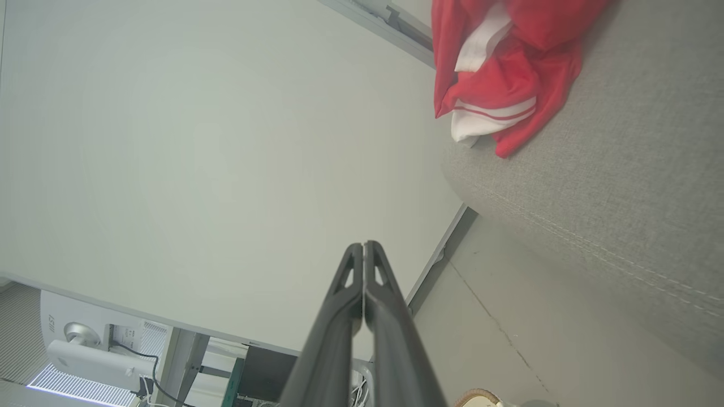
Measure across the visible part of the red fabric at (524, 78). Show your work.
Real span: about 13.1 cm
Edges: (435, 78), (574, 78)
Span in the image = 574 - 435 = 139 px
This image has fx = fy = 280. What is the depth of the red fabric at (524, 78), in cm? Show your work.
Distance from the camera = focal length * real span / span in the image = 280 * 13.1 / 139 = 26.4 cm
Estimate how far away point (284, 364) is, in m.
1.891
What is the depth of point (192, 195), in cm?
73.7
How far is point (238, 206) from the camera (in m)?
0.763
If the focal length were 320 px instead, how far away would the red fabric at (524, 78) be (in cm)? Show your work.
Distance from the camera = focal length * real span / span in the image = 320 * 13.1 / 139 = 30.2 cm
